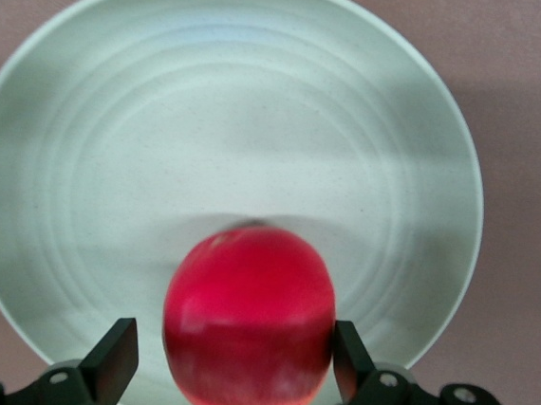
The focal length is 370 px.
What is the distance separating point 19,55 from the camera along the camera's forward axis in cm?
12.7

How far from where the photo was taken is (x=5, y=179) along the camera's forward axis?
0.155 m

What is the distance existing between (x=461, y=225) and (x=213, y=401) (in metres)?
0.128

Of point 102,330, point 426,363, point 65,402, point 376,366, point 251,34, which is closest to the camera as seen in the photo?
point 65,402

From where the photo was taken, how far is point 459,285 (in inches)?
6.74

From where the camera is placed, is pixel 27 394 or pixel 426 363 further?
pixel 426 363

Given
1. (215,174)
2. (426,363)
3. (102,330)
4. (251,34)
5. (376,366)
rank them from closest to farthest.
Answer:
(376,366) → (251,34) → (215,174) → (102,330) → (426,363)

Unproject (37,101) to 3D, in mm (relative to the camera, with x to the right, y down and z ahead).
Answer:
(-95, -41, 146)

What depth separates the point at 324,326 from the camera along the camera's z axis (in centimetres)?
14.5

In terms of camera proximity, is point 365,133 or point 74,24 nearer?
point 74,24

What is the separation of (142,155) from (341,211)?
0.320 feet

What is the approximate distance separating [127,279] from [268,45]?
133 millimetres

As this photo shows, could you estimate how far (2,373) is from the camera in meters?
0.221

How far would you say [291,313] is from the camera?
0.138 m

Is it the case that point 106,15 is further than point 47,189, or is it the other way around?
point 47,189

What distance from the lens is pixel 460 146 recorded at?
0.492 ft

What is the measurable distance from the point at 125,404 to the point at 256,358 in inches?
4.38

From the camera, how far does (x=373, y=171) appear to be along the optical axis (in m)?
0.172

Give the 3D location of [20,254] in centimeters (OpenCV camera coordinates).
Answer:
(-11.9, 2.5, 17.0)

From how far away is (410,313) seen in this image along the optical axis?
0.615 feet

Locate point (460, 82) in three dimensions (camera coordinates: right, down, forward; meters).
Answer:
(0.084, -0.053, 0.162)

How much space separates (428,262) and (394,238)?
0.019 metres

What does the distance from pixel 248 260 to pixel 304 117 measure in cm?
6.8
